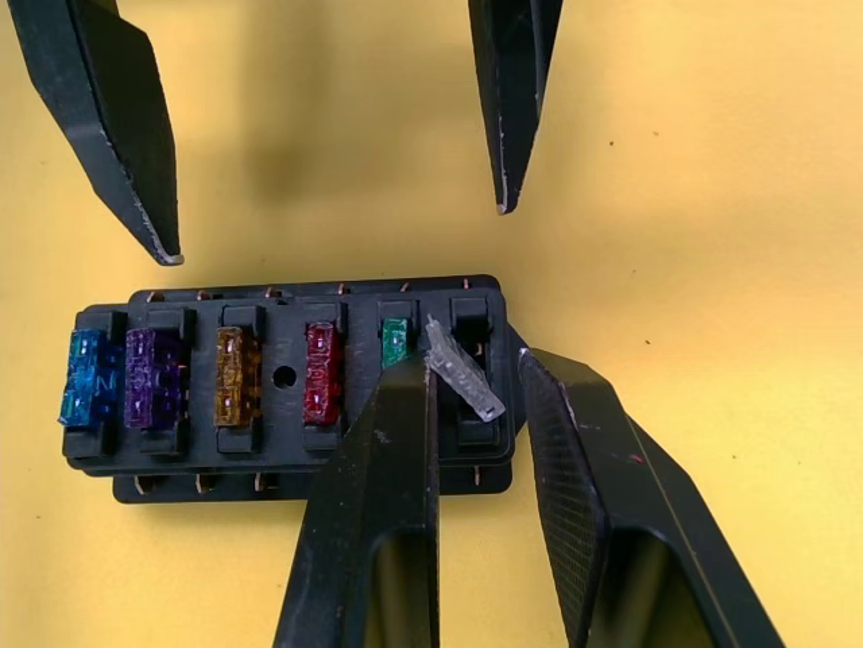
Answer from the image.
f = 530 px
How distant is the purple fuse seen at (154, 351) from the red fuse seen at (325, 351) (cm)? Number only.
Answer: 3.7
What does the blue fuse seen at (91, 392) measure lengthwise (cm)? Number only.
Answer: 2.0
What depth would a depth sensor at the camera report for the purple fuse seen at (154, 351) (cm)? Number only.
Answer: 11.0
Next: overall length of the purple fuse seen at (154, 351). (in cm) Number only.
Answer: 2.1
